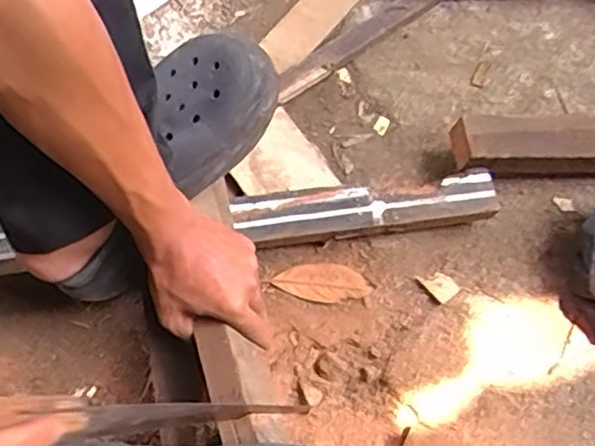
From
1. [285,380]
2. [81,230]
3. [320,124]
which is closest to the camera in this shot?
[81,230]

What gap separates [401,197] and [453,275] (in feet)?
0.346

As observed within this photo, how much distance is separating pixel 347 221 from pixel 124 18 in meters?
0.333

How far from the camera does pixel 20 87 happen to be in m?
0.337

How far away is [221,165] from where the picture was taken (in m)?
0.541

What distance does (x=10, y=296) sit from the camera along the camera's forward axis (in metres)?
0.693

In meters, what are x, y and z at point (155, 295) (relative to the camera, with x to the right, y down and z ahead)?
(-0.118, 0.060, 0.521)

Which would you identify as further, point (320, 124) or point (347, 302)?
point (320, 124)

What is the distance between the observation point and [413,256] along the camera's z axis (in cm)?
73.1

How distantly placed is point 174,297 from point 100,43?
0.230 metres

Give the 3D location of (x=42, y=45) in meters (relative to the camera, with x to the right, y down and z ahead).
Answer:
(-0.132, -0.092, 0.321)

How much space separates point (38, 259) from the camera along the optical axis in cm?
51.4

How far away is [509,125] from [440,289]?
20.1 centimetres

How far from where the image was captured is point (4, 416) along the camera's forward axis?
0.275 m

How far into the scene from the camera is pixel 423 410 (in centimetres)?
65.4

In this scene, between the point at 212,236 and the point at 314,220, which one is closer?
the point at 212,236

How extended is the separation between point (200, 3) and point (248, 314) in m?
0.526

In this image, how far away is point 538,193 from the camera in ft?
2.548

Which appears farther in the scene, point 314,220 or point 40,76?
point 314,220

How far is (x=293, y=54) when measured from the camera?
2.833 ft

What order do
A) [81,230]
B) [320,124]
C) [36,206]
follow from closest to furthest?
[36,206], [81,230], [320,124]

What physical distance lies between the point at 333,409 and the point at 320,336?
76 millimetres

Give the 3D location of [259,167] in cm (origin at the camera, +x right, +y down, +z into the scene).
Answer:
(-4.6, -6.5, 75.1)
